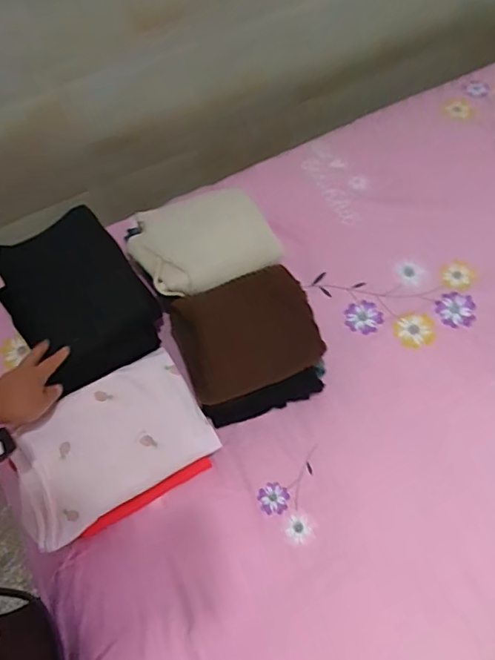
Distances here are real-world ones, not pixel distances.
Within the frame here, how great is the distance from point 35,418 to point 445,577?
0.579 meters

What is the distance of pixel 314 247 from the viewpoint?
0.889 meters

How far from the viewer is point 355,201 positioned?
0.929 metres

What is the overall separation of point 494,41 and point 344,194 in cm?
83.4

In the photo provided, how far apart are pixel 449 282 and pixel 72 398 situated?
2.122 feet

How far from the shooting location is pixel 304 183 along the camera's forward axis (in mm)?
922

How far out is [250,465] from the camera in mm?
766

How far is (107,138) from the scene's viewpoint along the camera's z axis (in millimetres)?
1028

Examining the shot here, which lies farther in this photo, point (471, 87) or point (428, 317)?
point (471, 87)

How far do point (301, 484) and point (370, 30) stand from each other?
964 mm

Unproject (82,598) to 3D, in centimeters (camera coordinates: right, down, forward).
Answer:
(-22.4, 36.4, 68.9)

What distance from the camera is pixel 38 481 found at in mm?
674

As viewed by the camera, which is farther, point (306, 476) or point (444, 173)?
point (444, 173)

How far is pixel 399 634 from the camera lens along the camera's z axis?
2.149 feet

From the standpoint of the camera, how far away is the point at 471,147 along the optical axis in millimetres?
972

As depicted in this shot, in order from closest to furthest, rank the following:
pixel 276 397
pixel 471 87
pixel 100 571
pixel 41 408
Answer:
pixel 41 408 → pixel 100 571 → pixel 276 397 → pixel 471 87

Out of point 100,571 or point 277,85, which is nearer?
point 100,571

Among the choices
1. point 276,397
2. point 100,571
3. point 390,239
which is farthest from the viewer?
point 390,239

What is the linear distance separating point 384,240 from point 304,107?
0.522 m

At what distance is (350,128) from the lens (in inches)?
38.49

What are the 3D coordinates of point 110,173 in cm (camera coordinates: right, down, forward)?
(-30.5, -34.7, 112.5)

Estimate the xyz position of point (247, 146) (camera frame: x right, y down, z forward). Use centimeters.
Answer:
(-0.1, -48.2, 133.3)

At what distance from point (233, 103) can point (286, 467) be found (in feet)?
2.676
